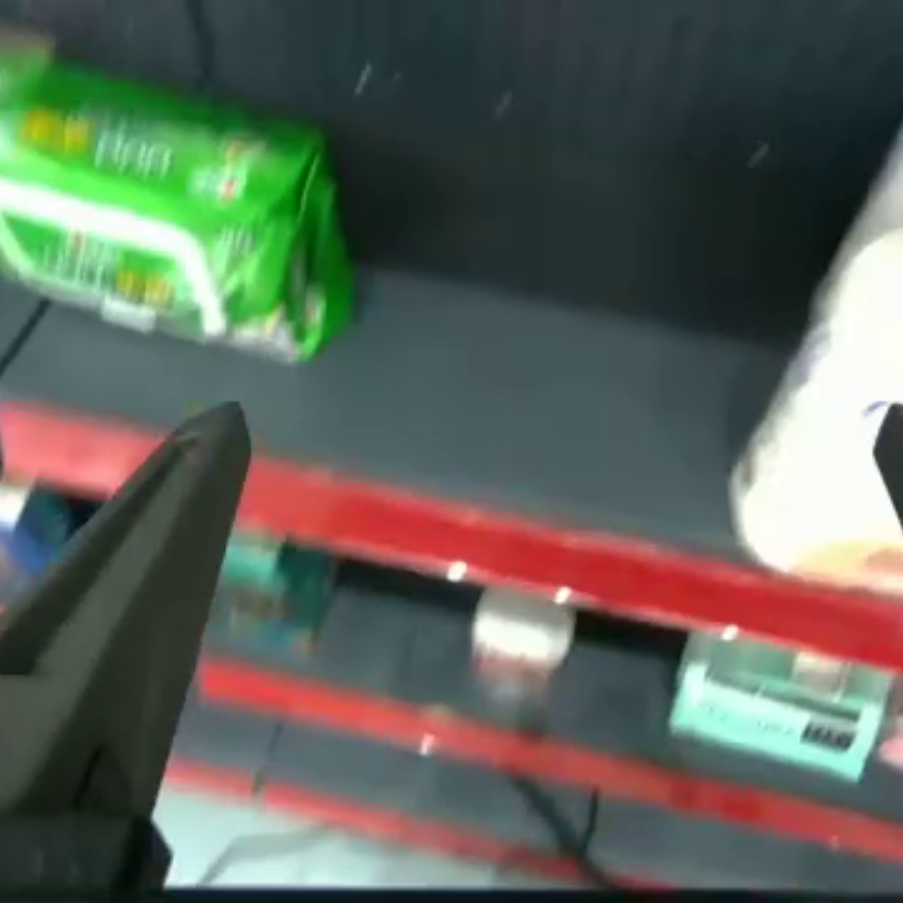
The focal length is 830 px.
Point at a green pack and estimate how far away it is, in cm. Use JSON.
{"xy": [141, 199], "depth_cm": 35.0}
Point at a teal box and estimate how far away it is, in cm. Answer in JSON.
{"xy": [771, 701], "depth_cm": 70.9}
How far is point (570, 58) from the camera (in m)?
0.507
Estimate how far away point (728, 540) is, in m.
0.391
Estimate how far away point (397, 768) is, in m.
1.013
